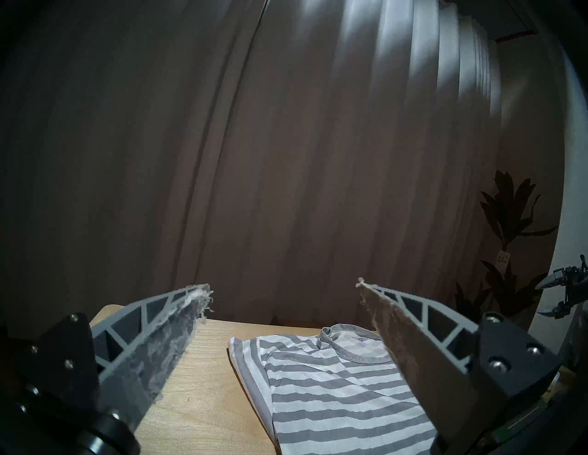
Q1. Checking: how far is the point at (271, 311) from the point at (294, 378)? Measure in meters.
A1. About 0.813 m.

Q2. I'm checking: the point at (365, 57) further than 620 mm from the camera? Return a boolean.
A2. True

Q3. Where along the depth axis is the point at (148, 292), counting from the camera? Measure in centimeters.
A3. About 87.5 cm.

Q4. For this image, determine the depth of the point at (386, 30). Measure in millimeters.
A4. About 1059 mm.

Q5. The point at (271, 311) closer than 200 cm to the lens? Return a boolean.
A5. True

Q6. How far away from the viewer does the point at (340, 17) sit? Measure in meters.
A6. About 0.978 m.

